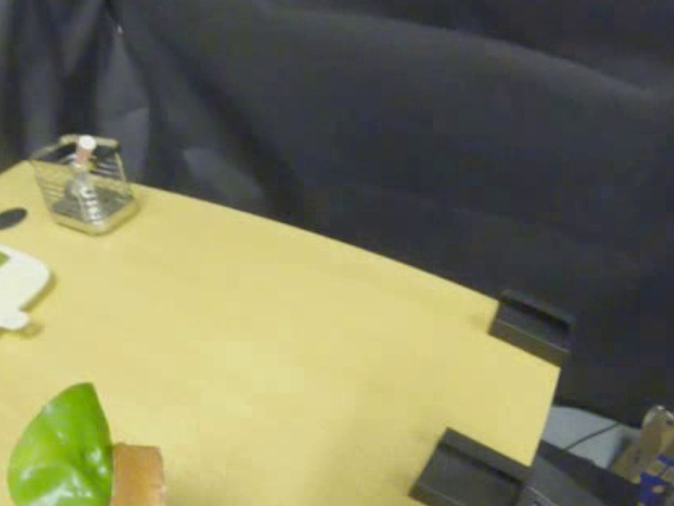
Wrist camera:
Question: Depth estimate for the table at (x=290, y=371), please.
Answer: Roughly 38.7 centimeters.

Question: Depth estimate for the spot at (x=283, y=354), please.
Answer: About 40.2 centimeters from the camera.

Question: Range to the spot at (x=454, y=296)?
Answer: About 48.5 centimeters from the camera.

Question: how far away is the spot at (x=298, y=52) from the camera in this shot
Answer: About 80.3 centimeters from the camera.

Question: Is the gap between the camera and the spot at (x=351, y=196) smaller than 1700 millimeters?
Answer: Yep

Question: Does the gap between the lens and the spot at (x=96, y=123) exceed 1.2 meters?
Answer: Nope

